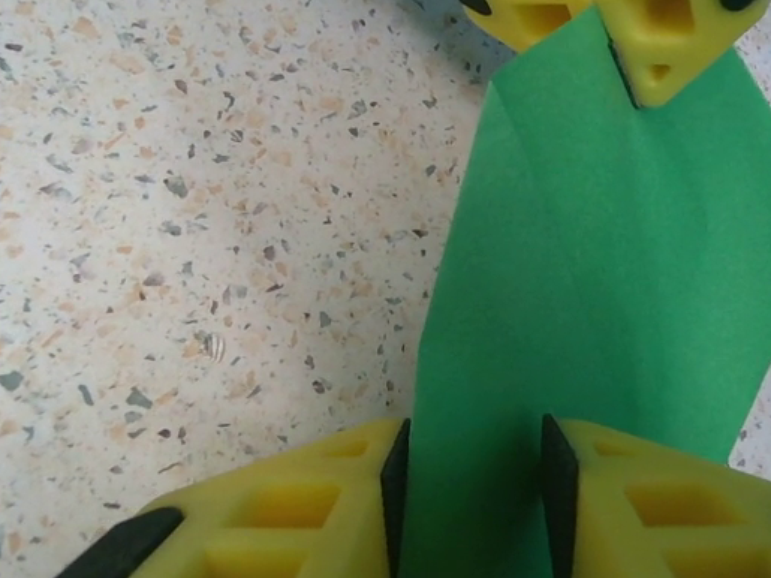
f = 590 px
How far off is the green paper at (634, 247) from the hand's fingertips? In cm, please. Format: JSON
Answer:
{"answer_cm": 4.7}
